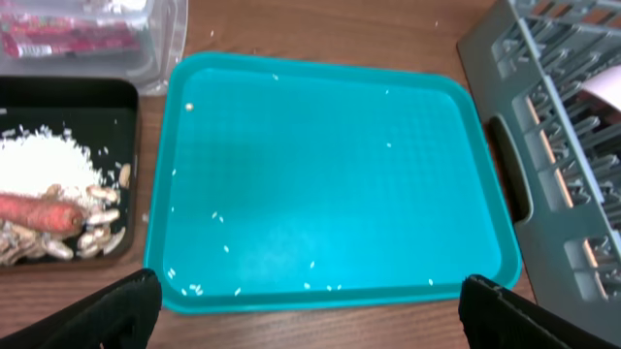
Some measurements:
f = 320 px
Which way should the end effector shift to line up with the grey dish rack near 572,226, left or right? Right
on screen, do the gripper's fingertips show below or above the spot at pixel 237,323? Above
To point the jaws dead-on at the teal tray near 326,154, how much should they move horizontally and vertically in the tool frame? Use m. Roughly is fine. 0.02 m right; 0.08 m down
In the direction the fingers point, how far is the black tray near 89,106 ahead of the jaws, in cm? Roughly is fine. 27 cm
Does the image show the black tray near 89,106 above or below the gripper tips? Above
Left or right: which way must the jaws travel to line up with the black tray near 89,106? Left
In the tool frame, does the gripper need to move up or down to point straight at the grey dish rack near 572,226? Down
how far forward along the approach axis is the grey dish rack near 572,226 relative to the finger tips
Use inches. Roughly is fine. 8 in
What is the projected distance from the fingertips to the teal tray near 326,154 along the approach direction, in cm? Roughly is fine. 29 cm
